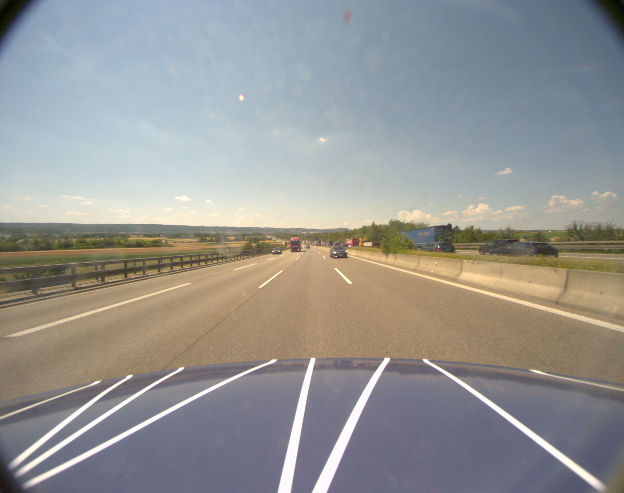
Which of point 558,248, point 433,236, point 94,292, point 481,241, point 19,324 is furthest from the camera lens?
point 481,241

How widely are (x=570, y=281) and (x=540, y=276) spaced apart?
654mm

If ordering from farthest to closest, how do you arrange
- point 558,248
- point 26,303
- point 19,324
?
point 558,248 > point 26,303 > point 19,324

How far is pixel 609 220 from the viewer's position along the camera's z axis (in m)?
21.7

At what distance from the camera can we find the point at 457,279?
8.58 m

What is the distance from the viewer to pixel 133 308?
22.0 ft

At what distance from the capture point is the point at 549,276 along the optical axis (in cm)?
537

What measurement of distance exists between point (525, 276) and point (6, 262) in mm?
117503

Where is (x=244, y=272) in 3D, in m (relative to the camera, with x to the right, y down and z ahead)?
(-4.83, 1.63, 15.45)

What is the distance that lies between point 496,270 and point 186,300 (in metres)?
10.1

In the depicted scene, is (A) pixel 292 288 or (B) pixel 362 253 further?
(B) pixel 362 253

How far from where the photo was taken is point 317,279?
10889 mm

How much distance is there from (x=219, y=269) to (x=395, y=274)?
45.9 ft

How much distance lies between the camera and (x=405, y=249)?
50.7 ft

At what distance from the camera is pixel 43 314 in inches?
252

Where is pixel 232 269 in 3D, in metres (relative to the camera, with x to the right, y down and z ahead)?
(-6.35, 1.65, 17.26)

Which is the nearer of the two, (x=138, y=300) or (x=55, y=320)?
(x=55, y=320)

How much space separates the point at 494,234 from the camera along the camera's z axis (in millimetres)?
37149

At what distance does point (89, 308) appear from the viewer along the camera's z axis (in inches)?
269

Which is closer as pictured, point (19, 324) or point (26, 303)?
point (19, 324)

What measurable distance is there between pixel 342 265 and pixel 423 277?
7.19 m

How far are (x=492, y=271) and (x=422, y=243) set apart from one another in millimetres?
30832

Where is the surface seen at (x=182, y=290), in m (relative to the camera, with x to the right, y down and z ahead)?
(-5.62, 1.76, 9.41)
